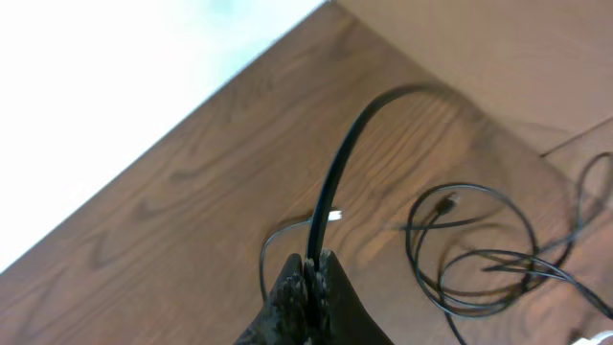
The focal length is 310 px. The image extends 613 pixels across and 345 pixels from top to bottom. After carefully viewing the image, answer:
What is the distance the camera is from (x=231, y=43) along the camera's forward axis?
46.0 centimetres

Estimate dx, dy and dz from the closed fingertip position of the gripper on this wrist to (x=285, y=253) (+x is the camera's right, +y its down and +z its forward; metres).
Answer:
(-0.024, 0.076, 0.322)

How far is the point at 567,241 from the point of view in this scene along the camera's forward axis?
1.229ft

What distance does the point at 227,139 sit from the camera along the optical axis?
48.0cm

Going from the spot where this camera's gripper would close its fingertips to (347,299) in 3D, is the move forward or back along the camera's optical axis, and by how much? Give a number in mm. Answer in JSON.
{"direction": "back", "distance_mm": 29}

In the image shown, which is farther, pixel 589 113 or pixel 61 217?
pixel 61 217

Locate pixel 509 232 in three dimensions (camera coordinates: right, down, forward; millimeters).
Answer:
(258, 77, 387)

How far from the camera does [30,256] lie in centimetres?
46.5

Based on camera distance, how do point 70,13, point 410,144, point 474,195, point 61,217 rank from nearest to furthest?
point 70,13 → point 474,195 → point 410,144 → point 61,217

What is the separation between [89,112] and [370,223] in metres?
0.382

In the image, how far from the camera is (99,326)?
1.381ft

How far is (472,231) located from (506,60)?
8.16 inches

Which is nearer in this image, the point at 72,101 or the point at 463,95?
the point at 72,101

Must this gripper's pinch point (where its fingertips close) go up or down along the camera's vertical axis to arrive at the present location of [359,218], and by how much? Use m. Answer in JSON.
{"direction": "down", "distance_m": 0.028}

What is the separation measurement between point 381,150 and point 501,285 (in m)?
0.221

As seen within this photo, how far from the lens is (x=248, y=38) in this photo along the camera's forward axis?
0.476m

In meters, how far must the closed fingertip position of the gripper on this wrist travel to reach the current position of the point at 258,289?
0.341

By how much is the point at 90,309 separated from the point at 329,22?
56.5cm

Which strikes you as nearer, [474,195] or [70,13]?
[70,13]

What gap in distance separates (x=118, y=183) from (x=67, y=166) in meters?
0.080

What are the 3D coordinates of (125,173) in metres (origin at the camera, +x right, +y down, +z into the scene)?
(-0.279, 0.005, 0.486)

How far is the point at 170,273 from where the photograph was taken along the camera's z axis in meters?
0.430

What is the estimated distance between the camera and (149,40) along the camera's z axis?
0.370 m

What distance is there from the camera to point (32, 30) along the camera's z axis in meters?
0.285

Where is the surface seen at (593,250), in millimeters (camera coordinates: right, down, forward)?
(347, 95, 368)

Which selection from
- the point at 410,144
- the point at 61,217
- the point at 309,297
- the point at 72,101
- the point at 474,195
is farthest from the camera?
the point at 61,217

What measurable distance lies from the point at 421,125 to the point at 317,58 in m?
0.195
